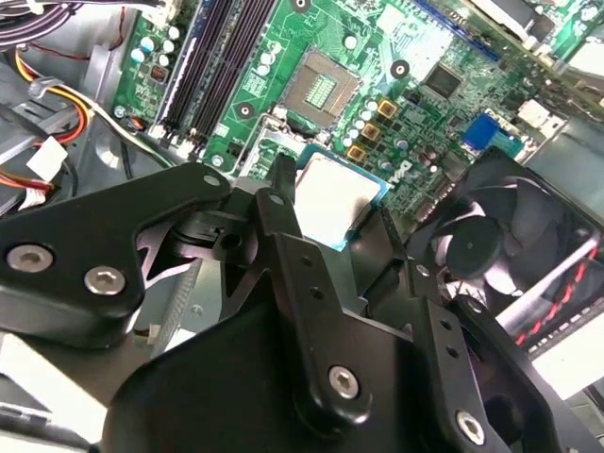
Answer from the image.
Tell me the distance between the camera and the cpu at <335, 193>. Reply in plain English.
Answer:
Looking through the camera, the cpu at <335, 193> is about 14.9 centimetres away.
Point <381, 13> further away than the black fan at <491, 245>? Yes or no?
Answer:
Yes.
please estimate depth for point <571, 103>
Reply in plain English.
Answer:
Judging by eye, point <571, 103> is 20.5 centimetres from the camera.
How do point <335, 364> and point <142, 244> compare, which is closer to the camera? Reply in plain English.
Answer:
Checking point <335, 364> against point <142, 244>, the one with less depth is point <335, 364>.
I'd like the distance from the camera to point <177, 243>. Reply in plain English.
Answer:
The picture puts point <177, 243> at a depth of 10.3 centimetres.
